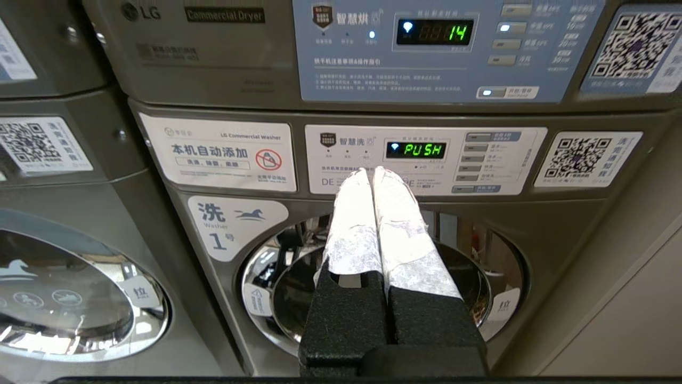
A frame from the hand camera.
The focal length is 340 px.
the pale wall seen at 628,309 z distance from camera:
61.1 centimetres
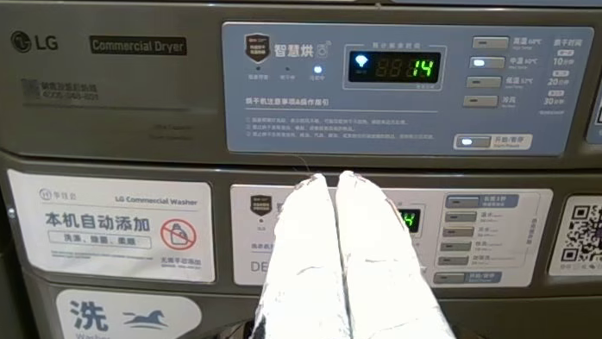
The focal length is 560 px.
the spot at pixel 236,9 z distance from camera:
41.6 centimetres
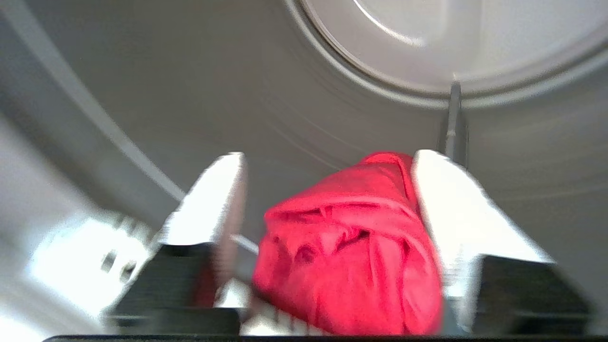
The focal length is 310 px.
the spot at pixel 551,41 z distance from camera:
49.9 centimetres
